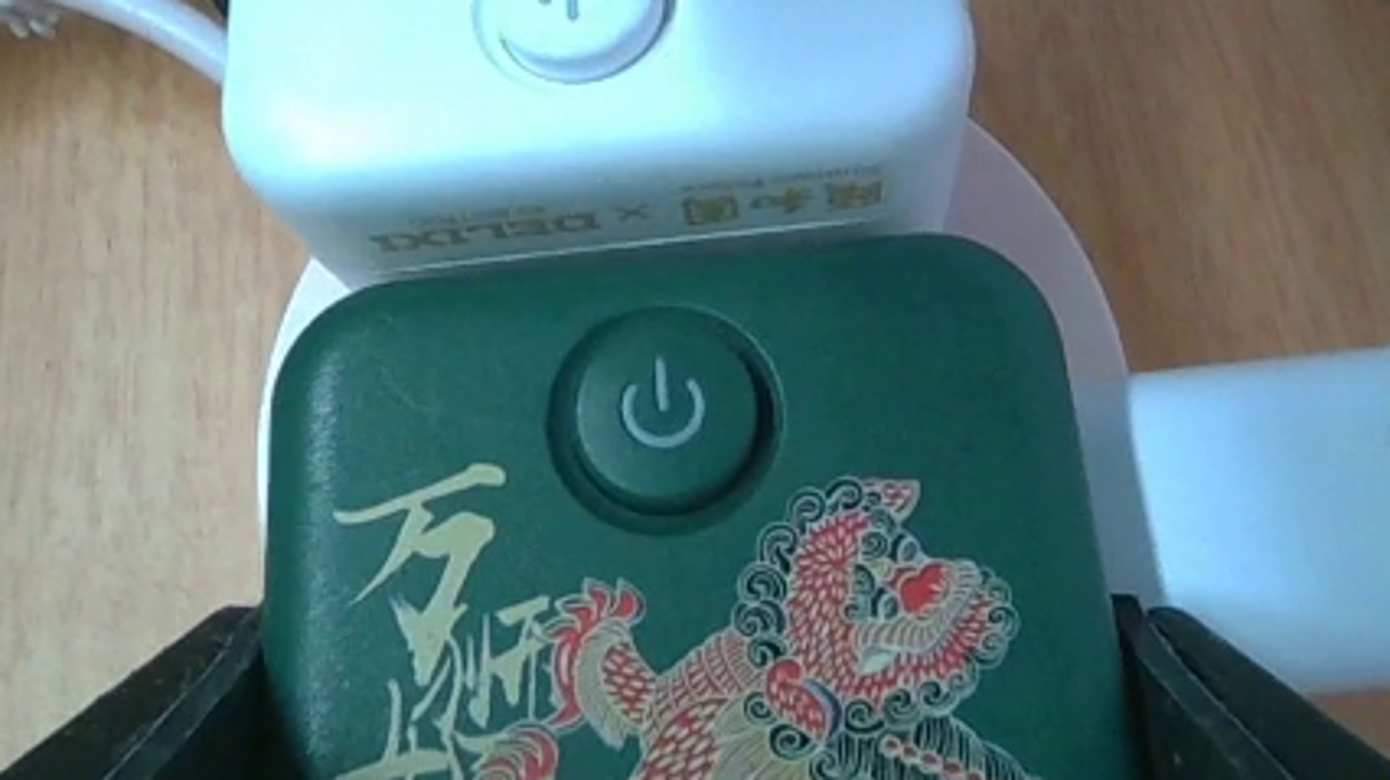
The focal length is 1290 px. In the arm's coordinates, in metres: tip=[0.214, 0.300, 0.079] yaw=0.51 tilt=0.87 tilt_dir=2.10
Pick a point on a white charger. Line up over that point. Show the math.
White charger: pixel (1372, 514)
Spot straight below the gripper: (700, 680)
Offset right in the image ≈ 0.052 m
Offset up in the image ≈ 0.012 m
Image right, in the arm's axes = (cos(yaw), sin(yaw)) = (cos(0.51), sin(0.51)) = (0.873, 0.488)
Image up, in the arm's axes = (-sin(yaw), cos(yaw)) = (-0.488, 0.873)
Move = offset right · image right + offset up · image up = 0.052 · (0.873, 0.488) + 0.012 · (-0.488, 0.873) = (0.040, 0.036) m
Goal = tip + move = (0.214, 0.300) + (0.040, 0.036) = (0.254, 0.336) m
Distance to move = √(0.040² + 0.036²) = 0.054 m
Already lined up (within 0.02 m)? 0.054 ≥ 0.02, so no
